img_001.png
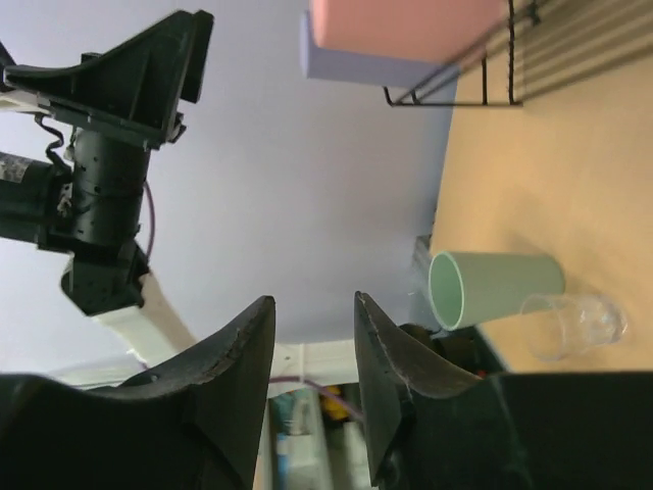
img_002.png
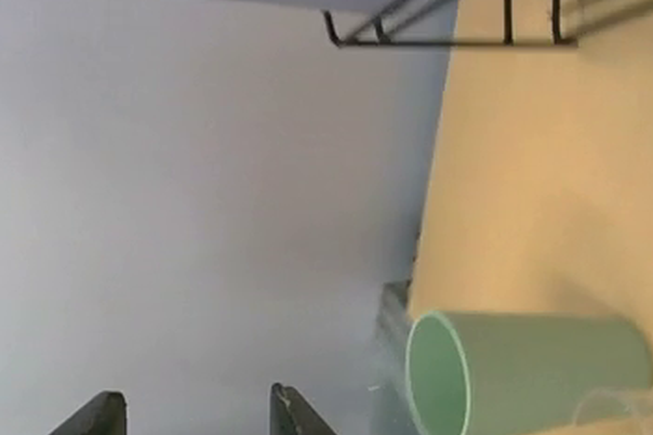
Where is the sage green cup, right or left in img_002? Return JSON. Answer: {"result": "right"}
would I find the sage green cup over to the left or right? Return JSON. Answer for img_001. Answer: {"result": "right"}
